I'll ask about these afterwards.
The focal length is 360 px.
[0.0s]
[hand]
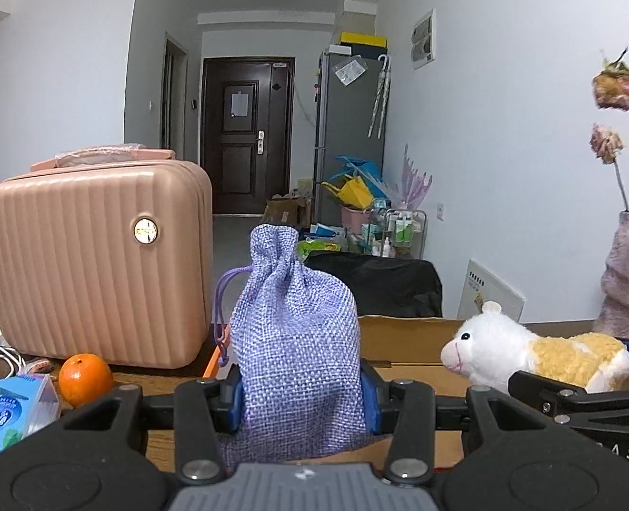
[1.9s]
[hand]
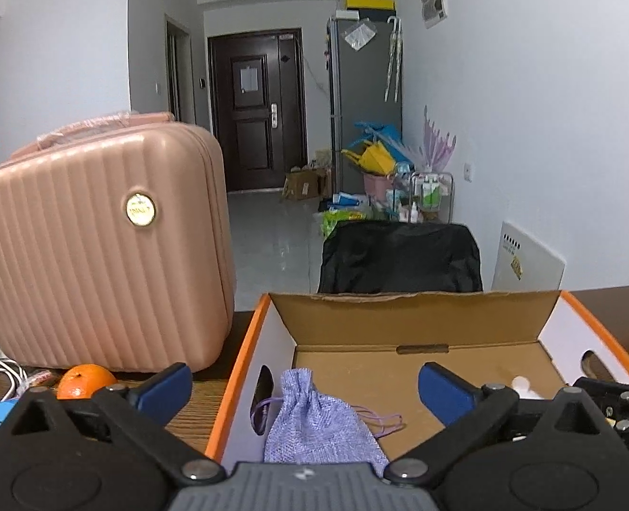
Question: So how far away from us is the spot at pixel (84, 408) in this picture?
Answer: Somewhere near 7.6 centimeters.

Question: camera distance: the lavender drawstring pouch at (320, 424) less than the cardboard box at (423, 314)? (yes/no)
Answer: yes

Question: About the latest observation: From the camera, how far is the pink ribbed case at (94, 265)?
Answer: I'd say 26.1 centimeters.

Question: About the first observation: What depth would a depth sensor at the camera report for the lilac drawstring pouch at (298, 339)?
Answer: That's 12.7 centimeters.

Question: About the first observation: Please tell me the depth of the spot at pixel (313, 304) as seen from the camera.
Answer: Its depth is about 15.0 centimeters.

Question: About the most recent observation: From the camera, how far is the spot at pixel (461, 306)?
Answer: Roughly 33.5 centimeters.

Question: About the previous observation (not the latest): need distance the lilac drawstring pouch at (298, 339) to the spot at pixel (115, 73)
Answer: roughly 272.3 centimeters

